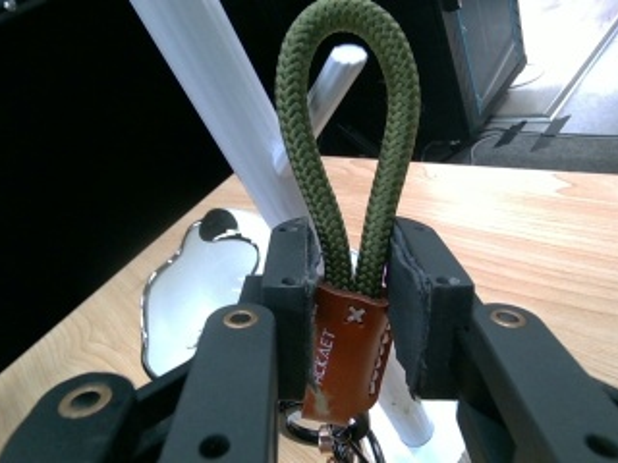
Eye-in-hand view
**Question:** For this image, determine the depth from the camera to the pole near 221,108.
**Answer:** About 11.4 centimeters.

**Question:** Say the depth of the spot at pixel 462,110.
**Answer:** About 144.2 centimeters.

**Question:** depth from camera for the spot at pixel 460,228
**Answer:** About 34.6 centimeters.

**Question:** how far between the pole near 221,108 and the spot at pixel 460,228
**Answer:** About 27.7 centimeters.

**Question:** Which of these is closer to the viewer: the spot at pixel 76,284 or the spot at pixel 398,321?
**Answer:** The spot at pixel 398,321.

